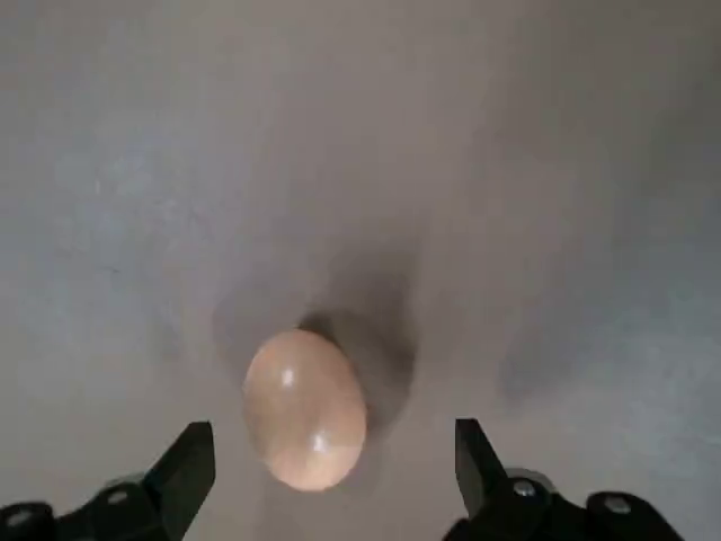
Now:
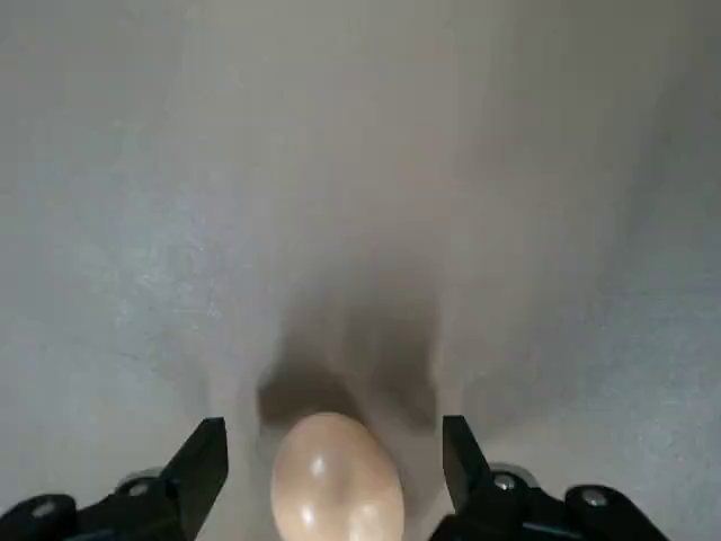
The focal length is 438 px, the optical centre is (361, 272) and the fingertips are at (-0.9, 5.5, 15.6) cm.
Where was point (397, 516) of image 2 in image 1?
[359, 431]
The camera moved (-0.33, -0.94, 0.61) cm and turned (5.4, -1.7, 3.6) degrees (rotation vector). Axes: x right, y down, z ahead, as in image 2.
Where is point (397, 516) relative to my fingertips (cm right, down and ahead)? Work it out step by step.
Match in image 1: (359, 431)
Lens distortion: small
Without the rotation = (359, 431) rotated by (-5.4, 1.7, -3.6) degrees = (384, 479)
Parallax in y = 479 - 516 = -37 px
Pixels from centre = 479 - 272 = 207 px
Depth = (focal length × move down - pixels from centre × move ahead) / parallax = (438 × (-0.94) - 207 × 0.61) / (-37) = (-411.72 - 126.27) / (-37) = -537.99 / (-37) = 14.5 cm
Right of the camera = (x - centre x) × depth / focal length = (397 - 361) × 14.5 / 438 = 1.2 cm
Down from the camera = (y - centre y) × depth / focal length = (516 - 272) × 14.5 / 438 = 8.1 cm
Offset = (right, down, depth) - fingertips = (1.2, 8.1, 14.5) - (-0.9, 5.5, 15.6) = (2.1, 2.6, -1.1) cm
Between the fingers? no
